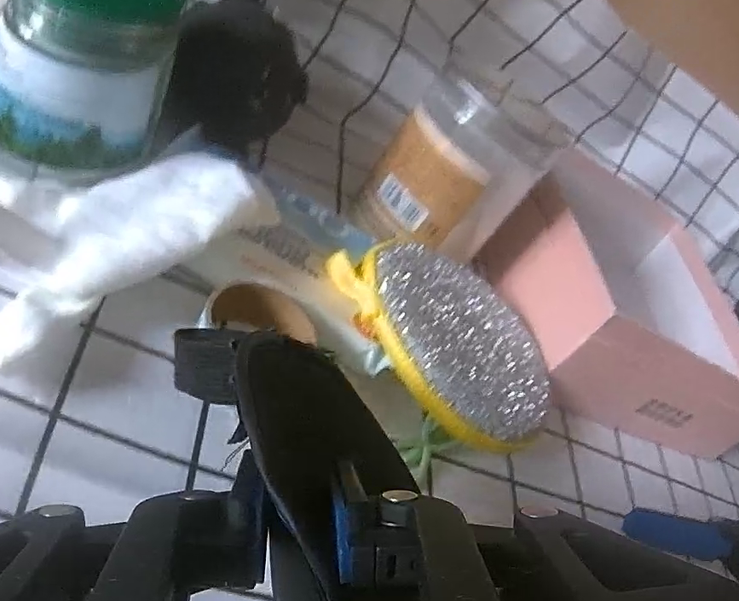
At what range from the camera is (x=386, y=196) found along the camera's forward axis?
0.317 m

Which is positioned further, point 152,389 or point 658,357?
point 658,357

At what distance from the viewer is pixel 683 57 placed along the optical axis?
0.454m

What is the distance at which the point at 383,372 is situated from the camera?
0.880 ft

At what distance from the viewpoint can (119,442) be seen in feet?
0.611

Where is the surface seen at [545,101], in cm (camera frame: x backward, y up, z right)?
(-47.5, 15.6, 14.2)

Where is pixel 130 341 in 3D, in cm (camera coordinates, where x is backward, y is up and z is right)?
(-21.3, -1.4, -8.3)

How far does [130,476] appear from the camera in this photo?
0.180 m

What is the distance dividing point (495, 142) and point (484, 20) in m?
0.196

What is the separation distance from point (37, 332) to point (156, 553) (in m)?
0.142

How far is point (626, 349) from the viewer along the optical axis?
11.83 inches

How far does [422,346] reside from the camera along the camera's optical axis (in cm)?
24.6

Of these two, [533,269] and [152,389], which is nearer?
[152,389]

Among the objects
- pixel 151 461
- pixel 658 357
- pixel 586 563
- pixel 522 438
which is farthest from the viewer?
pixel 658 357

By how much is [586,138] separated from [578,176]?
0.071 m

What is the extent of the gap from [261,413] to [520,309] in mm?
250

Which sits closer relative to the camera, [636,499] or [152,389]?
[152,389]

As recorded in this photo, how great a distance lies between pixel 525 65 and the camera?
17.75 inches

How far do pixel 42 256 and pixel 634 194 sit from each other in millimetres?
426

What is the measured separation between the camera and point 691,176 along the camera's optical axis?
1.680 ft

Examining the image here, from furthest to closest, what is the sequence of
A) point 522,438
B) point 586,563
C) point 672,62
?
point 672,62 → point 522,438 → point 586,563

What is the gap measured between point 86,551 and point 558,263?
28.8 centimetres

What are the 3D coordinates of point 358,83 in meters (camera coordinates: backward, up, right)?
(-0.396, 0.140, -0.005)
